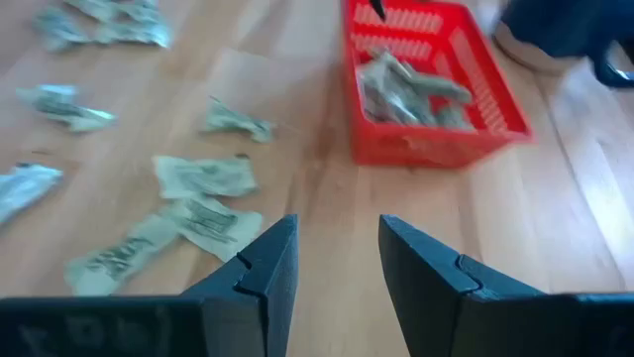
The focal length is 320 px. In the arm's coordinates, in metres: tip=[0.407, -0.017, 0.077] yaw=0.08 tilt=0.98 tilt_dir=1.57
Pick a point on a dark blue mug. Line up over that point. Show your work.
Dark blue mug: at (553, 33)
Spot straight below the gripper: (315, 299)
Error right in the picture ≈ 0.224 m
Error up in the picture ≈ 0.239 m
Picture right, in the arm's axes = (cos(yaw), sin(yaw)) = (cos(0.08), sin(0.08)) = (0.997, 0.080)
Picture up, in the arm's axes = (-sin(yaw), cos(yaw)) = (-0.080, 0.997)
Move = error right × picture right + error up × picture up = 0.224 × (0.997, 0.080) + 0.239 × (-0.080, 0.997) = (0.204, 0.256) m
New position = tip + move = (0.407, -0.017) + (0.204, 0.256) = (0.611, 0.239) m
Distance to move = √(0.204² + 0.256²) = 0.327 m
Lined up before the move (within 0.02 m)? 0.327 ≥ 0.02, so no
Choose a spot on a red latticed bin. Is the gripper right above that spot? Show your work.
Red latticed bin: at (430, 34)
Spot straight below the gripper: (315, 299)
Error right in the picture ≈ 0.101 m
Error up in the picture ≈ 0.225 m
Picture right, in the arm's axes = (cos(yaw), sin(yaw)) = (cos(0.08), sin(0.08)) = (0.997, 0.080)
Picture up, in the arm's axes = (-sin(yaw), cos(yaw)) = (-0.080, 0.997)
Move = error right × picture right + error up × picture up = 0.101 × (0.997, 0.080) + 0.225 × (-0.080, 0.997) = (0.083, 0.232) m
New position = tip + move = (0.407, -0.017) + (0.083, 0.232) = (0.490, 0.215) m
Distance to move = √(0.083² + 0.232²) = 0.246 m
Lined up (within 0.02 m)? 0.246 ≥ 0.02, so no
